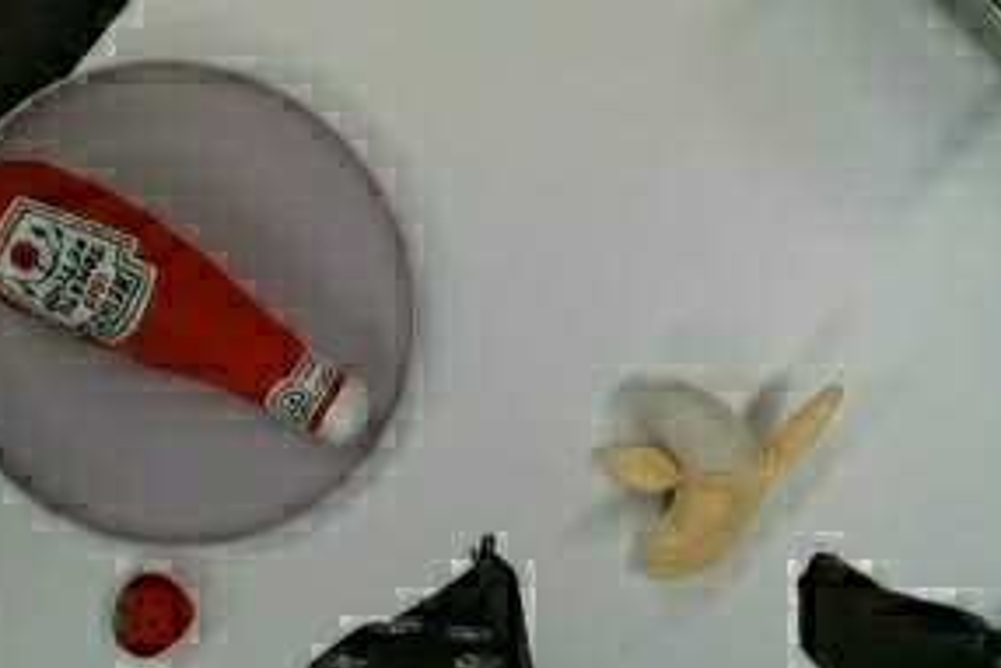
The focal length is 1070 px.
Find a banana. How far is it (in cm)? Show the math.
Pixel: (701, 480)
Edges: (713, 563), (720, 399)
Span in the image = sqrt((720 - 713)^2 + (563 - 399)^2) = 164 px
Real span: about 8.9 cm
Depth = focal length * real span / span in the image = 1070 * 8.9 / 164 = 58.1 cm
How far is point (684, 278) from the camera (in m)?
0.594
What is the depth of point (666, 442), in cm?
57.9
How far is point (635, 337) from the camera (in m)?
0.592
